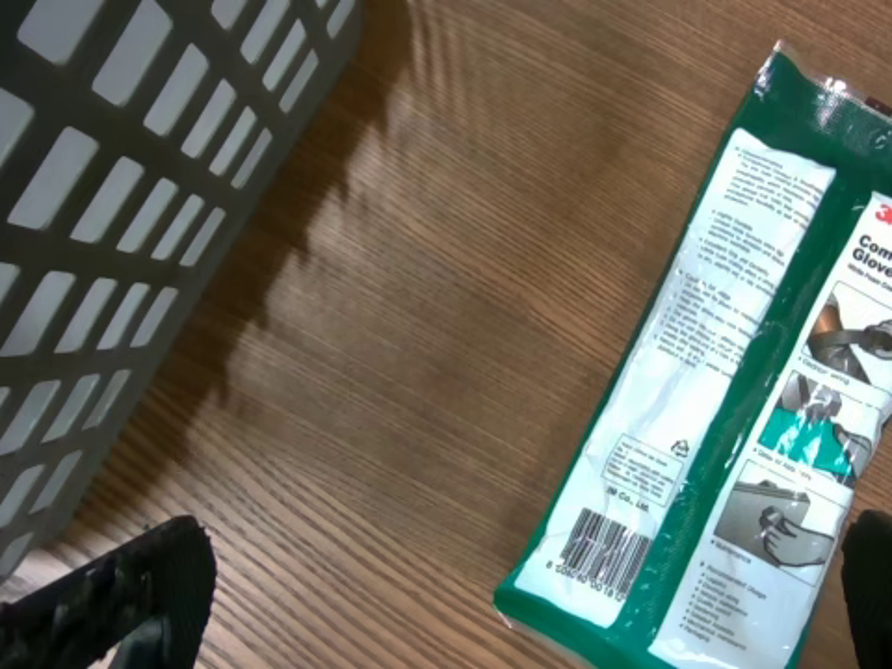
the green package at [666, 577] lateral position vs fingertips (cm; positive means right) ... 6.1
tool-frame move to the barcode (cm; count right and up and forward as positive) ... (3.3, -13.2, 12.8)
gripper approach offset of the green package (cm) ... 12.4
